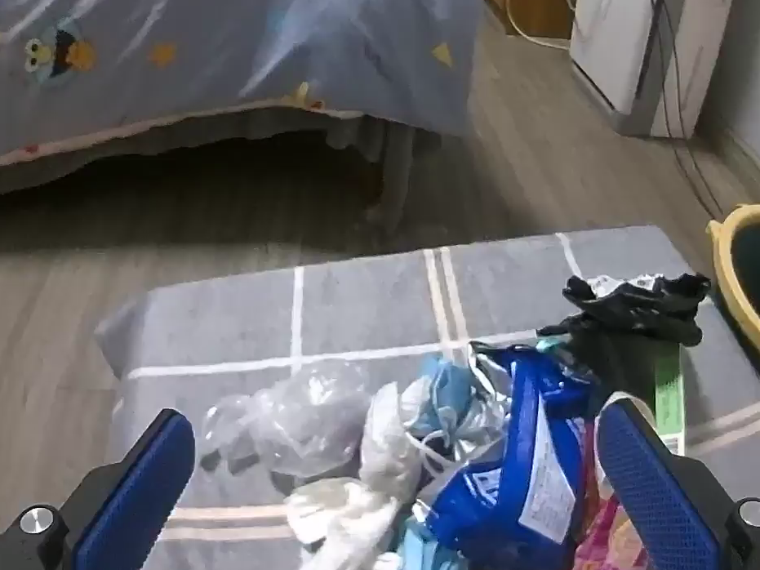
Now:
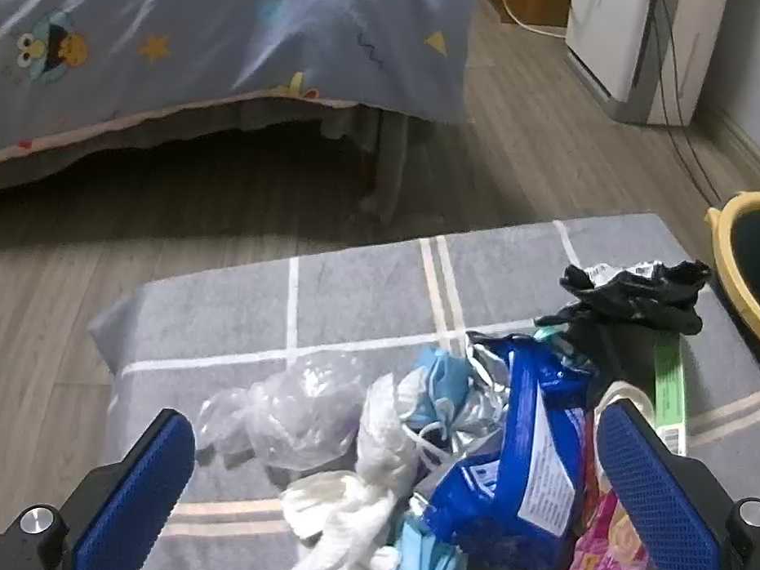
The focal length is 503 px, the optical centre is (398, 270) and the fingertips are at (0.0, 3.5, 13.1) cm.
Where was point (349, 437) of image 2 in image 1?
[353, 444]
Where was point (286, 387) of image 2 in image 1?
[292, 394]
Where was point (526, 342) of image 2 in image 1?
[529, 352]
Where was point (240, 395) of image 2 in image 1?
[245, 402]
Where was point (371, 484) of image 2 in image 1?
[374, 490]
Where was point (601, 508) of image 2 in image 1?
[601, 515]
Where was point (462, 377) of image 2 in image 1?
[465, 386]
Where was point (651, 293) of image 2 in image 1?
[652, 304]
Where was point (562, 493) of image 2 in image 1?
[563, 500]
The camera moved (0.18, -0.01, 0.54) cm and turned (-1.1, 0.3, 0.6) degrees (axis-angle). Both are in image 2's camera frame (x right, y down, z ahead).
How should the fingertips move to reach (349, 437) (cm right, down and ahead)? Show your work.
Same point in image 1: (353, 444)
Lens distortion: small
Without the rotation = (353, 444) rotated by (1.1, -0.3, -0.6) degrees = (352, 434)
Shift in x = 352 − 349 = 3 px, too small to triangulate
Depth by eye ≈ 29.2 cm
Right of the camera ≈ -2.9 cm
Down from the camera ≈ 10.1 cm
Offset = (right, down, depth) − fingertips = (-2.9, 10.1, 29.2) − (0.0, 3.5, 13.1) = (-2.9, 6.6, 16.1) cm
Would the fingertips close on that exact spot? no
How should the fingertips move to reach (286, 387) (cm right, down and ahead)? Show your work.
Same point in image 1: (292, 394)
Lens distortion: small
Without the rotation = (292, 394) rotated by (1.1, -0.3, -0.6) degrees = (291, 385)
Shift in x = 291 − 286 = 5 px, too small to triangulate
Depth by eye ≈ 29.8 cm
Right of the camera ≈ -6.8 cm
Down from the camera ≈ 7.2 cm
Offset = (right, down, depth) − fingertips = (-6.8, 7.2, 29.8) − (0.0, 3.5, 13.1) = (-6.8, 3.7, 16.7) cm
Would the fingertips close on that exact spot? no
